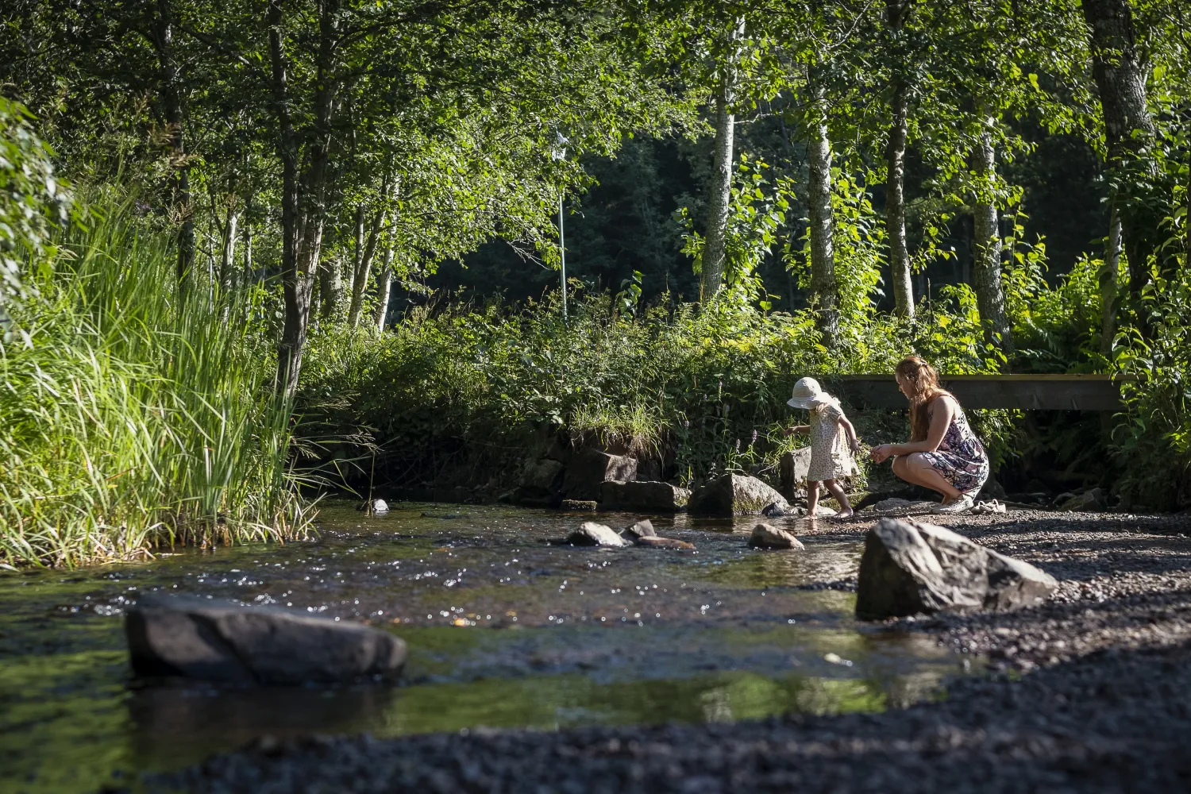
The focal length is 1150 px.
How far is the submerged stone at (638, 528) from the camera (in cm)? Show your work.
Edges: (620, 535), (653, 527)
Physical span ≈ 25.9 cm
Apparent span = √((653 − 620)² + (535 − 527)²) = 34 px
Depth = focal length × physical span / apparent span = 1150 × 25.9 / 34 = 876.0 cm
